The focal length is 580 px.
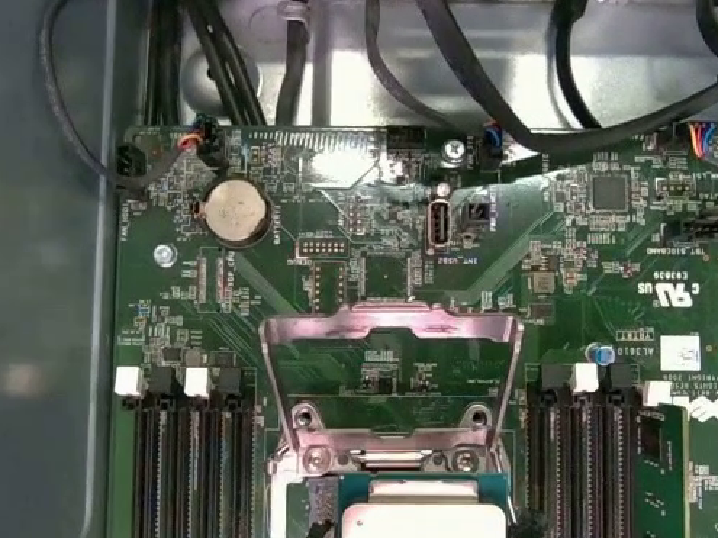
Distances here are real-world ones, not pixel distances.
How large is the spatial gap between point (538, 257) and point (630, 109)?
0.226ft

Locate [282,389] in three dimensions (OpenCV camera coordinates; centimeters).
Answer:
(-2.4, 3.8, 18.3)

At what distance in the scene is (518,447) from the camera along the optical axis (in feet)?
0.586

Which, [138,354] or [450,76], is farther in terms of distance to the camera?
[450,76]

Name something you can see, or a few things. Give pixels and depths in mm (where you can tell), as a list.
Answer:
- green motherboard (624, 239): 187 mm
- coin battery (235, 212): 188 mm
- load plate (395, 322)

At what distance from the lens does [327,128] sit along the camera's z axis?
7.76 inches

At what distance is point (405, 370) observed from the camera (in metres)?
0.185

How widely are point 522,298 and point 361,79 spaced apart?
9.8 cm

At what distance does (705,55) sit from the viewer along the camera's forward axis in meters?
0.208

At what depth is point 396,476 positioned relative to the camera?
15.3 cm

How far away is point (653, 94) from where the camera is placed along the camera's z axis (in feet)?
0.678

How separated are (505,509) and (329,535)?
47mm

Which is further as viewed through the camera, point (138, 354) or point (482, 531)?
point (138, 354)

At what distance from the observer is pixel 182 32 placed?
0.222m

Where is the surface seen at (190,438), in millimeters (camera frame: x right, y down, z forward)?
(-53, 54, 182)

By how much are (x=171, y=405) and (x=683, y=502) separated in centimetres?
14.8

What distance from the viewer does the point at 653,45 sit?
20.9 centimetres

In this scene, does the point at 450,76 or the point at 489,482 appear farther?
the point at 450,76
